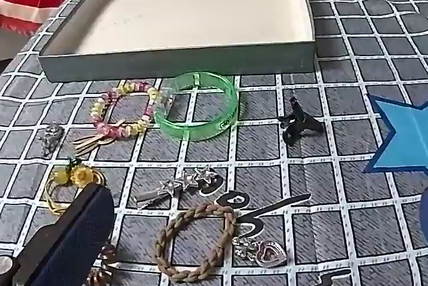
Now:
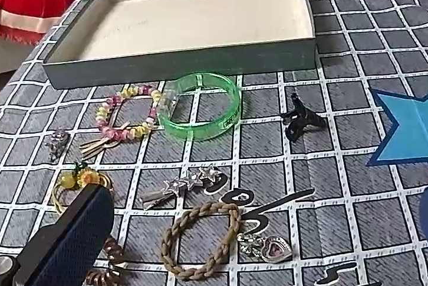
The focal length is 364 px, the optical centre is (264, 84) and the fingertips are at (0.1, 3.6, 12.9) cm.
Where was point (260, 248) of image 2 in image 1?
[255, 252]
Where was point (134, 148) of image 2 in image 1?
[128, 146]
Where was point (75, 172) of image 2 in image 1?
[68, 168]
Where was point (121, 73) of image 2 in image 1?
[118, 69]
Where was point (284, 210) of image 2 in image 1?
[279, 214]
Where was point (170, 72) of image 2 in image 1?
[167, 69]
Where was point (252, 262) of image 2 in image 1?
[246, 266]
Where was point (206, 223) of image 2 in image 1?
[200, 224]
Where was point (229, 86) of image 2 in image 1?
[227, 86]
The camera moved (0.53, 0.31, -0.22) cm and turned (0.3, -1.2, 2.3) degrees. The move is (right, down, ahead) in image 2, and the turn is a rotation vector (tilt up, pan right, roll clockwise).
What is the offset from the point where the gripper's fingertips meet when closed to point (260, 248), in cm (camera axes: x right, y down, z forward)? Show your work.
Same point in image 1: (255, 252)
Lens distortion: too large to triangulate
Depth by eye ≈ 21.2 cm
Right of the camera ≈ -0.3 cm
Down from the camera ≈ 10.3 cm
From the fingertips = (right, down, depth) - fingertips = (-0.3, 10.3, 21.2) - (0.1, 3.6, 12.9) = (-0.4, 6.7, 8.3) cm
Between the fingers? no
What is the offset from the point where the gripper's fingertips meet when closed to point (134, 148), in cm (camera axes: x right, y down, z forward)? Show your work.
Same point in image 1: (128, 146)
Lens distortion: too large to triangulate
Depth by eye ≈ 28.6 cm
Right of the camera ≈ -10.9 cm
Down from the camera ≈ 5.4 cm
From the fingertips = (right, down, depth) - fingertips = (-10.9, 5.4, 28.6) - (0.1, 3.6, 12.9) = (-11.0, 1.8, 15.7) cm
Between the fingers? no
